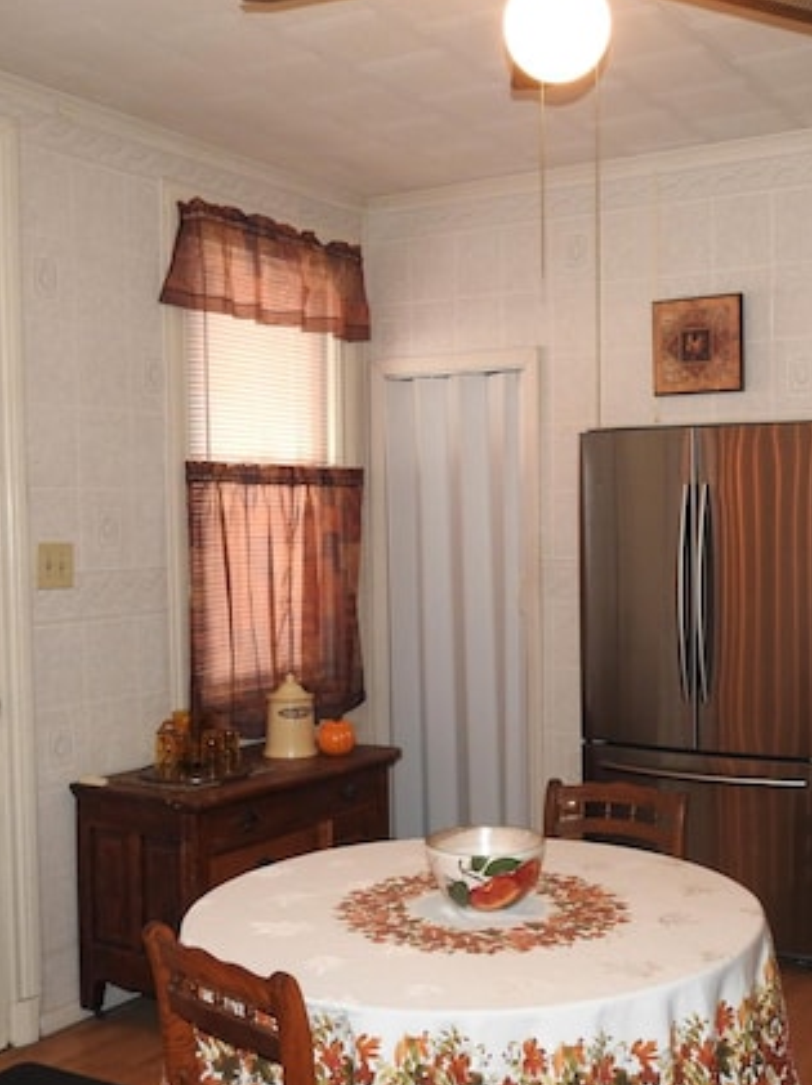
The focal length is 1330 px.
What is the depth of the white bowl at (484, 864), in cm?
230.1
